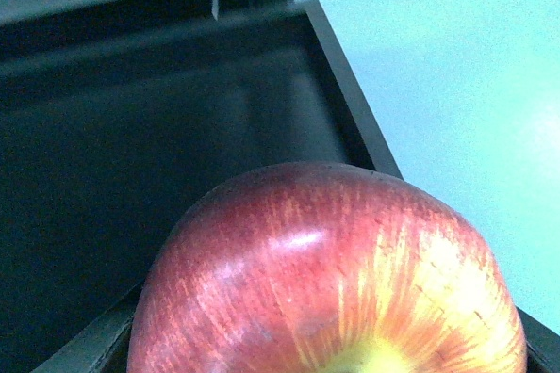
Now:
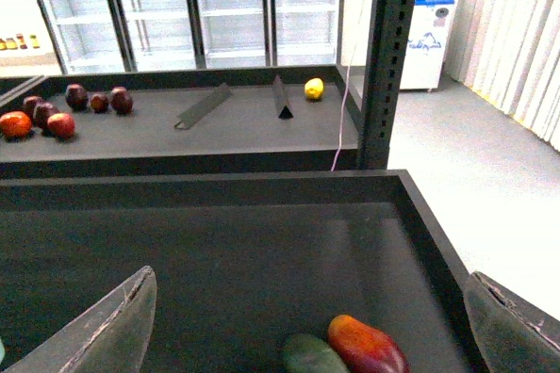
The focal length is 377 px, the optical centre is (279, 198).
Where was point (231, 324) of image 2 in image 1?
hidden
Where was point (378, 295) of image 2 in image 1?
hidden
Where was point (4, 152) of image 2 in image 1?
out of view
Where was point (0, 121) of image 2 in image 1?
out of view
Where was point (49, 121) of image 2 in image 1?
out of view
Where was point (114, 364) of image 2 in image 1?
on the gripper
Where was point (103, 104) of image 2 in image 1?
out of view
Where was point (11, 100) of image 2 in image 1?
out of view
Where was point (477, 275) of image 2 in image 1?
on the gripper
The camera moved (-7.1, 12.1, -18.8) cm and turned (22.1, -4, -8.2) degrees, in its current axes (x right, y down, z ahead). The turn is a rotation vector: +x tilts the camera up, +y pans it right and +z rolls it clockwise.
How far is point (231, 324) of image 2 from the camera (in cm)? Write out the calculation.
Same point in image 1: hidden, so can't triangulate
Depth by eye ≈ 56.8 cm
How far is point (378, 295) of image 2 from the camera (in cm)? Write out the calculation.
Same point in image 1: hidden, so can't triangulate
Depth by eye ≈ 61.5 cm
